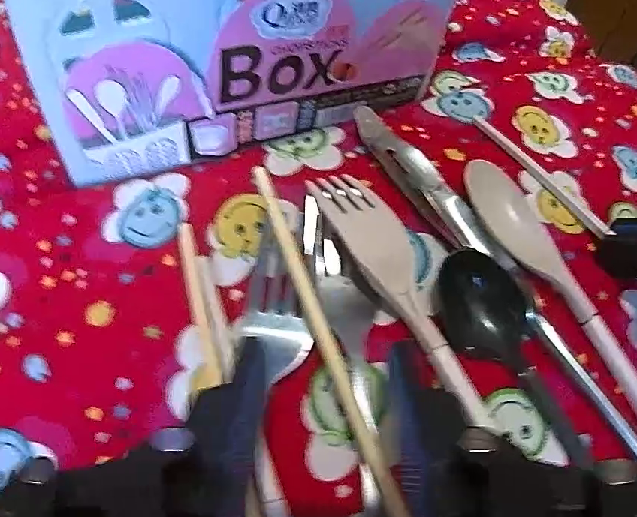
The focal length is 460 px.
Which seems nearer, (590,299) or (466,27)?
(590,299)

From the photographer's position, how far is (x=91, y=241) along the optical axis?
0.545 feet

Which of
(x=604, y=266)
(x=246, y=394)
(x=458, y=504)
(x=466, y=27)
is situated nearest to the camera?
(x=458, y=504)

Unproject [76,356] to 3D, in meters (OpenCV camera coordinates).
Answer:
(-0.083, 0.034, 0.142)

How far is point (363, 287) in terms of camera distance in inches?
6.43

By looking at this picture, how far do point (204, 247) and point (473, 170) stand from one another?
11.1 cm

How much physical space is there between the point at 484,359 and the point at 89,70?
170 mm

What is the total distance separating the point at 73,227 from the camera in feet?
0.554

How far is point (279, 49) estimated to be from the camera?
16.2 cm

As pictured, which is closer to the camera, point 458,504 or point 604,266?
point 458,504

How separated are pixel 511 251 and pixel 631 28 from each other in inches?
44.73

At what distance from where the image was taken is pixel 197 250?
6.55 inches

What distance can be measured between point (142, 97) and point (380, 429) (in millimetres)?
142

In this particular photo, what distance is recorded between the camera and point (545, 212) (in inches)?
7.38

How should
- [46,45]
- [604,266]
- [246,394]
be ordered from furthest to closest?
[604,266], [46,45], [246,394]

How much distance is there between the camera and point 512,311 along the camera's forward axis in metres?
0.150

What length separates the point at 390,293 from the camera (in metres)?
0.154

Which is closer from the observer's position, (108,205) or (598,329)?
(598,329)

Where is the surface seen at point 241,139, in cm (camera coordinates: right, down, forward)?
(-3.4, -5.1, 19.4)

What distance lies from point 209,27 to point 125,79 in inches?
1.38

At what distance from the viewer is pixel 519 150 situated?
0.202 m

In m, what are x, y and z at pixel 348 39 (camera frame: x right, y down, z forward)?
(0.012, -0.089, 0.173)

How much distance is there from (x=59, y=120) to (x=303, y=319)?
0.392ft
